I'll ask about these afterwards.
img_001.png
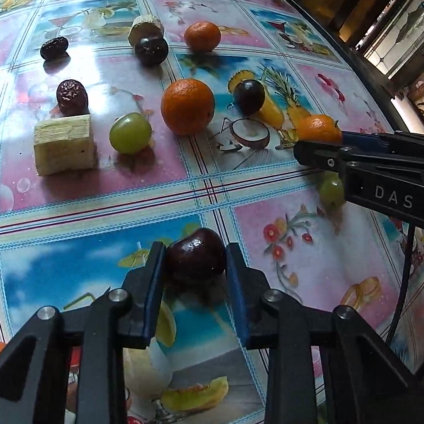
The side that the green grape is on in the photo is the left.
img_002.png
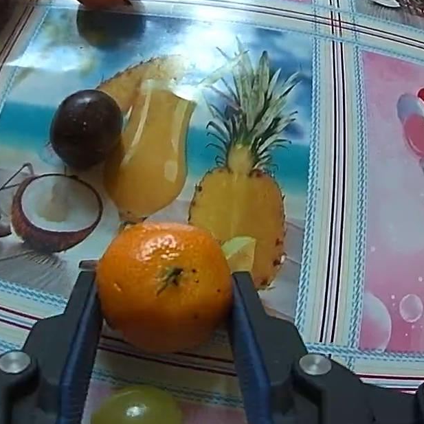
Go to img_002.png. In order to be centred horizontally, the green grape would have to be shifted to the right.
